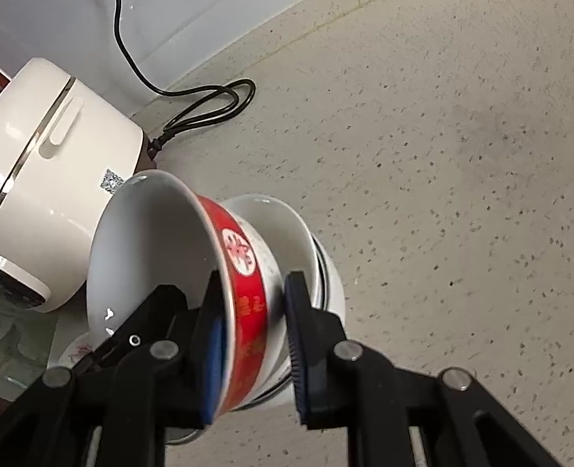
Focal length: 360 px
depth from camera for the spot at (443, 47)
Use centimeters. About 25.7 centimeters from the camera.
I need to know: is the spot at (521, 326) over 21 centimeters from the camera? nope
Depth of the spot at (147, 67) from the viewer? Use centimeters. The camera is 44.2 centimeters from the spot at (147, 67).
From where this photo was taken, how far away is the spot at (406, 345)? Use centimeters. About 17.7 centimeters.
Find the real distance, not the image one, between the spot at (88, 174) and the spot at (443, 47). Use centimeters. 36.3 centimeters or so.
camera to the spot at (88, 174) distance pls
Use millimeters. Looks like 324 millimeters.
